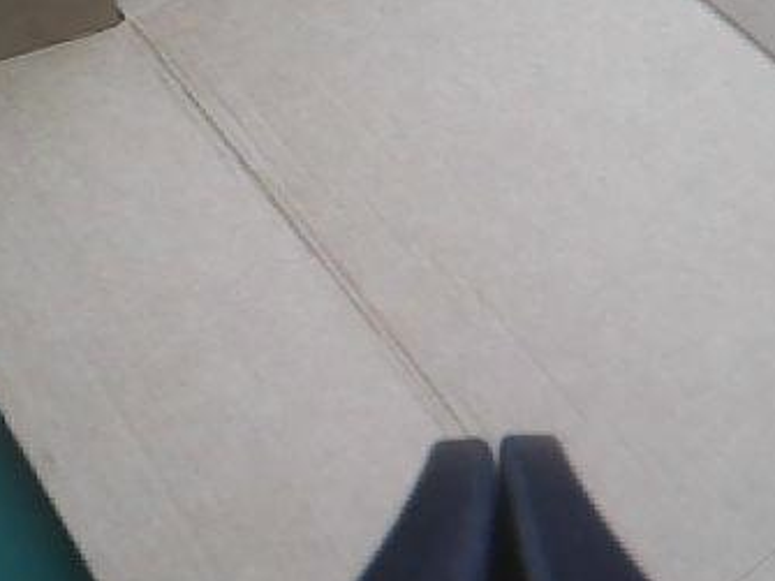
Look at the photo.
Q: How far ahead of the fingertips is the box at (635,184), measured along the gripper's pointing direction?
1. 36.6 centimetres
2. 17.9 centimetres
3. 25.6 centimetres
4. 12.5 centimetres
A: 3
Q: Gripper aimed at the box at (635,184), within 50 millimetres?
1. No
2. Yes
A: 1
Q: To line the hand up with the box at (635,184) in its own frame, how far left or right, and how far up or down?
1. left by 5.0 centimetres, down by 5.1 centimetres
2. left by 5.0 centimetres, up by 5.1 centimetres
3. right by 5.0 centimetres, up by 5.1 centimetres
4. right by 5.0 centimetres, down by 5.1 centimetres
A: 4
